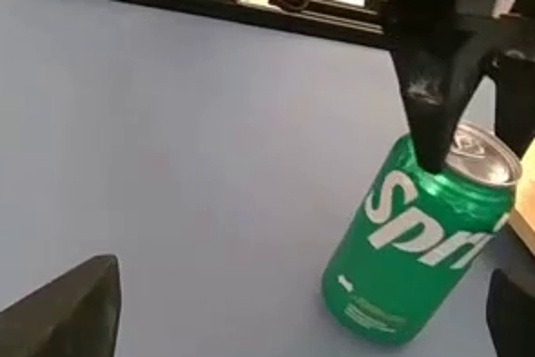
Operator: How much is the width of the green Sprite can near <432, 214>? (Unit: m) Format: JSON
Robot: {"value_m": 0.059}
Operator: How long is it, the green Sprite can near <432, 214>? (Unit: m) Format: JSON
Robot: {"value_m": 0.123}
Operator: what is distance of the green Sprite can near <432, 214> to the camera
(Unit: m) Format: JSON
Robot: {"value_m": 0.268}
